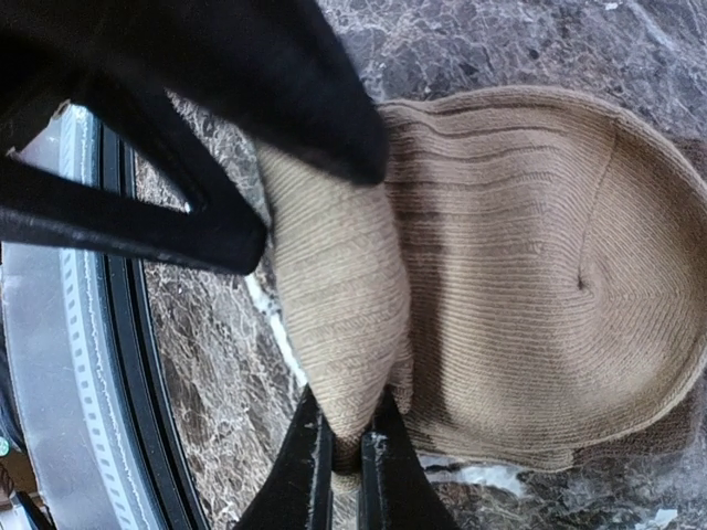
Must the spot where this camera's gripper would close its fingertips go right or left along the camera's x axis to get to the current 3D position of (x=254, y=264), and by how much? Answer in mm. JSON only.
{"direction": "left", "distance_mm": 20}

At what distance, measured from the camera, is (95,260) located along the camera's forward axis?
19.2 centimetres

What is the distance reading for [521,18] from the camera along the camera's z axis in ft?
0.246

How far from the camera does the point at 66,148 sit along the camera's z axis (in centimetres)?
23.1

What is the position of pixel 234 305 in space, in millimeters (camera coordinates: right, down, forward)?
(-37, 13, 126)

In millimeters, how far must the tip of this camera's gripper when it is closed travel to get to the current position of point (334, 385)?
16

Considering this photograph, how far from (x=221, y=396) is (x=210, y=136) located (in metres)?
0.100

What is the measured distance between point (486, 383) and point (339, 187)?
0.162ft

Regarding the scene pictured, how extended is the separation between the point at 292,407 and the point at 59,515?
0.509 metres

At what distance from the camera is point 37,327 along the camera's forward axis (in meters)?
0.278

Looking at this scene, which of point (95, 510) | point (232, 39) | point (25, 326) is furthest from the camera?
point (25, 326)

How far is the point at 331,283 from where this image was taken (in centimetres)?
6.9

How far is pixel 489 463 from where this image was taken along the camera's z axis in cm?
8.0

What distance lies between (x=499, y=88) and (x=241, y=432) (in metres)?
0.134

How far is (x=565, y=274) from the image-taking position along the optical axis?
64 millimetres

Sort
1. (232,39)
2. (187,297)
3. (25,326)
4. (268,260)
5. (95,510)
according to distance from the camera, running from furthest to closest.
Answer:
(25,326)
(95,510)
(187,297)
(268,260)
(232,39)

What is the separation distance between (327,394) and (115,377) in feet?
0.564

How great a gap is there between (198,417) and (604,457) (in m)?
0.142

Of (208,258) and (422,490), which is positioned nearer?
(422,490)

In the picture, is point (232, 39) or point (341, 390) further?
point (341, 390)

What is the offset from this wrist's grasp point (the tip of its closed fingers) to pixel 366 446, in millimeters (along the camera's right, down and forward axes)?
(3, 0, -22)

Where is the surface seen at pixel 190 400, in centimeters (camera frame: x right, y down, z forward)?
(-6.3, 5.6, 14.2)

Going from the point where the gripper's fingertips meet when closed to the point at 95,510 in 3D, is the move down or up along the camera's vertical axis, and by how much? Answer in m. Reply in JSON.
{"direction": "down", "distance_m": 0.175}

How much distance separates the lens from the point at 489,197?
7.3cm

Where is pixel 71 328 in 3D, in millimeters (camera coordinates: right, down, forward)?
(-188, 43, 215)

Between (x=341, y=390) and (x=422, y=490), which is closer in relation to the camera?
(x=422, y=490)

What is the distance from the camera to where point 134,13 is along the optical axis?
2.4cm
